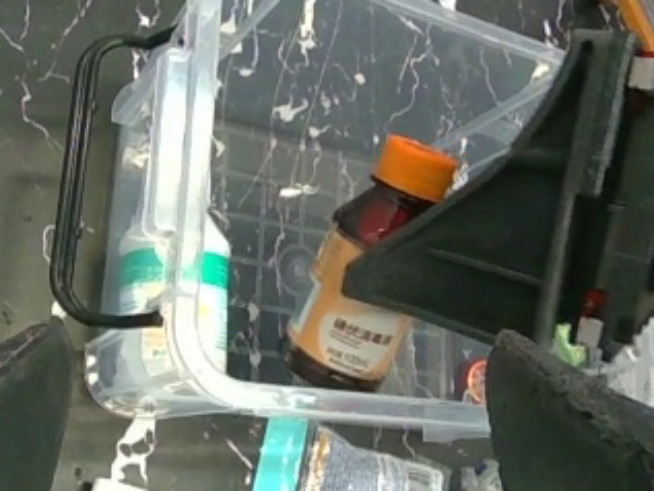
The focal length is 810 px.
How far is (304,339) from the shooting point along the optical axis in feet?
1.03

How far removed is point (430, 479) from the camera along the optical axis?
40.1 centimetres

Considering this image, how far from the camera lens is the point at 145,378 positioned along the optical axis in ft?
0.96

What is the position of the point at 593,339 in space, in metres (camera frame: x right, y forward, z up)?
(0.081, 0.251, -0.029)

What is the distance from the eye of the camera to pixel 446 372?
0.43 metres

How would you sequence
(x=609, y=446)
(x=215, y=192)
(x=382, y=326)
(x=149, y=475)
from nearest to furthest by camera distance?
(x=609, y=446) < (x=382, y=326) < (x=149, y=475) < (x=215, y=192)

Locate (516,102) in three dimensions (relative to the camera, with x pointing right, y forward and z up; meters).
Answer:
(0.087, 0.375, 0.066)

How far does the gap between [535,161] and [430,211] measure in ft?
0.13

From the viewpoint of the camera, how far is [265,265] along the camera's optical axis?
0.39m

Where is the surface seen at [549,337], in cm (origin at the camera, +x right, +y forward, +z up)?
(6.7, 24.8, -2.8)

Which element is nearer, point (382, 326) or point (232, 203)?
point (382, 326)

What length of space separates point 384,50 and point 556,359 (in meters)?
0.24

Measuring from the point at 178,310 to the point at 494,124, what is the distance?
0.722 ft

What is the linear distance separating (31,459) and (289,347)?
0.646ft

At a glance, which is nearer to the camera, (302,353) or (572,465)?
(572,465)

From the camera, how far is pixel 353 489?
14.88 inches

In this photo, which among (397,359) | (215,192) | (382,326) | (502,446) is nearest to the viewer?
(502,446)

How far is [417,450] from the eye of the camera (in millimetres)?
414

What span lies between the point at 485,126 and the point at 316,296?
0.474 feet

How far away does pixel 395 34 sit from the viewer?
1.079 ft

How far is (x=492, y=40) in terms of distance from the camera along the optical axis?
0.33 meters

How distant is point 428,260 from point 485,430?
6.4 centimetres

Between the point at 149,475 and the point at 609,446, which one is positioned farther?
the point at 149,475
